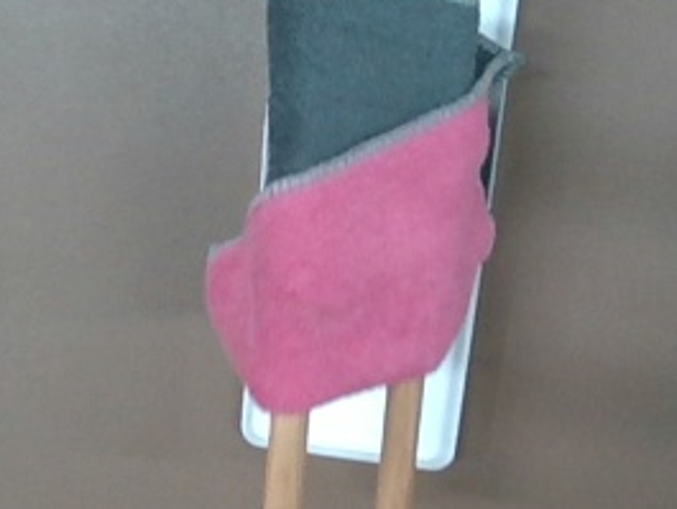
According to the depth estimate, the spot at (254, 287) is 35.1 centimetres from the camera.
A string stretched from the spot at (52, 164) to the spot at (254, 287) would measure 17.7 centimetres.
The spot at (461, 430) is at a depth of 48.2 centimetres.
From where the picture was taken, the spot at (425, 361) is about 36.7 centimetres away.
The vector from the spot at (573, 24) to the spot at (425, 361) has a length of 17.5 centimetres.
